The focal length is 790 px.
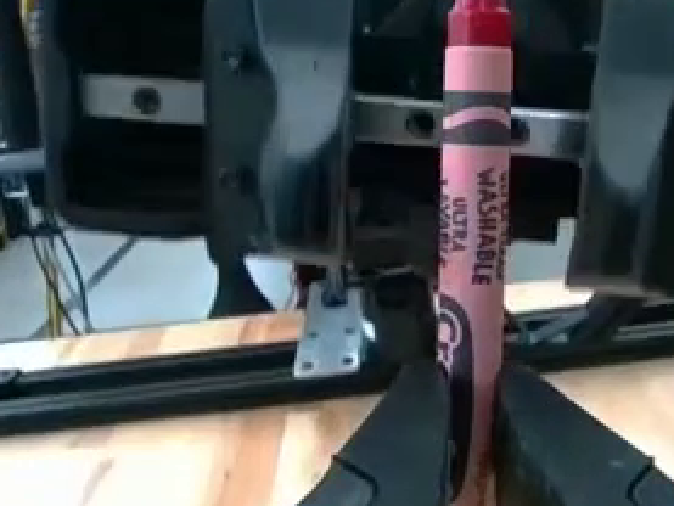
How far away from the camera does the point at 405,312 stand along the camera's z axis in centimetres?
58.9

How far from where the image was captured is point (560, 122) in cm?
16.0

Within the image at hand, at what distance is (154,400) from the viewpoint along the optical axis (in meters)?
0.605

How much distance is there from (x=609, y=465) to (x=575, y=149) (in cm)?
9.9

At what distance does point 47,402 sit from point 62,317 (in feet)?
1.737

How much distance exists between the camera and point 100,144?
0.182m

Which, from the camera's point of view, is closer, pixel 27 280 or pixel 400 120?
pixel 400 120

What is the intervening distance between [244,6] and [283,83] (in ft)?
0.059

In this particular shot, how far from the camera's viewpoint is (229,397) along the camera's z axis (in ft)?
1.965

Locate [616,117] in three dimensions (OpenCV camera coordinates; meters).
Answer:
(0.048, -0.023, 0.132)

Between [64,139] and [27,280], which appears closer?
[64,139]

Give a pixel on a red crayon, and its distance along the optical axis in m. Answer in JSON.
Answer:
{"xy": [468, 183], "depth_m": 0.098}

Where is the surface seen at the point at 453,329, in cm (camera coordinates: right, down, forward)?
(1.5, 1.0, 10.0)

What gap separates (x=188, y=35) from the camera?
174 mm

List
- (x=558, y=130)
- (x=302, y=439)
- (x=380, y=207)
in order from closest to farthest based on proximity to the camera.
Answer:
(x=558, y=130), (x=380, y=207), (x=302, y=439)

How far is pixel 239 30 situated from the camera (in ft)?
0.485

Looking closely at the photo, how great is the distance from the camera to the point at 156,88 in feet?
0.563

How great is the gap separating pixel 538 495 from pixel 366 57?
4.70 inches
